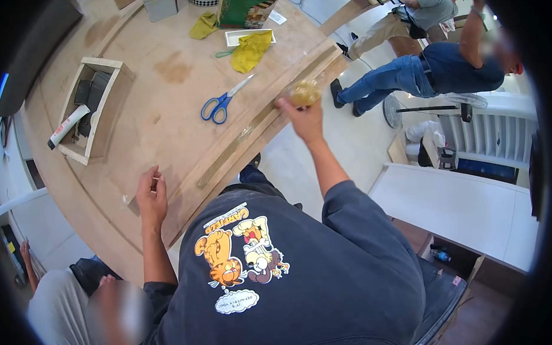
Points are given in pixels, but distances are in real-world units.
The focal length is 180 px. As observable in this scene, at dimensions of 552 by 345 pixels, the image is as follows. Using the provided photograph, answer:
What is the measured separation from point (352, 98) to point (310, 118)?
1226mm

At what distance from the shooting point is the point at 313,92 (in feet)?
1.102

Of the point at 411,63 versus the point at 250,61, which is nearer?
the point at 250,61

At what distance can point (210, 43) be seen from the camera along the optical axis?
43.9 centimetres

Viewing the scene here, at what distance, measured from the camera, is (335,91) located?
1.460 m

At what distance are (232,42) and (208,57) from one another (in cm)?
9.0

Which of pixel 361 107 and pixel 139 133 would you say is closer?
pixel 139 133

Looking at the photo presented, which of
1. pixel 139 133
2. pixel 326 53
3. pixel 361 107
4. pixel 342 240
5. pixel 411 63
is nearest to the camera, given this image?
pixel 342 240

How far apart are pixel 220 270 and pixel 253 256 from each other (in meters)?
0.054

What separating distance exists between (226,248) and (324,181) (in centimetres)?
26.5

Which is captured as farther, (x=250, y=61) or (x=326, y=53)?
(x=326, y=53)

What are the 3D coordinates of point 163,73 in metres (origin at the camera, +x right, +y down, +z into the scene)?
(-0.333, -0.301, 0.409)

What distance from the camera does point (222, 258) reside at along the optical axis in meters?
0.247

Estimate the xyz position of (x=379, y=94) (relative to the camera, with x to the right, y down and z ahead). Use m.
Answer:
(0.903, -0.673, 1.283)

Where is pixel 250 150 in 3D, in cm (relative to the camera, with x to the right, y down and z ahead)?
(-7.4, -6.3, 52.4)

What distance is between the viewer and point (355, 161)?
67.03 inches

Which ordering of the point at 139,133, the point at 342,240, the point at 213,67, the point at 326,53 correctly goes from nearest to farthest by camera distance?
the point at 342,240 → the point at 139,133 → the point at 213,67 → the point at 326,53

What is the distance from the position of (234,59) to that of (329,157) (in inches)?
15.86

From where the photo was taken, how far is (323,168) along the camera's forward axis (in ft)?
1.356

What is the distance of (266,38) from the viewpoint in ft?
1.534

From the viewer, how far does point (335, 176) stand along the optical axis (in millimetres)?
406

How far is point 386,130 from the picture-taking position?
1809 mm

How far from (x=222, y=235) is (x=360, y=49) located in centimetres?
194.9
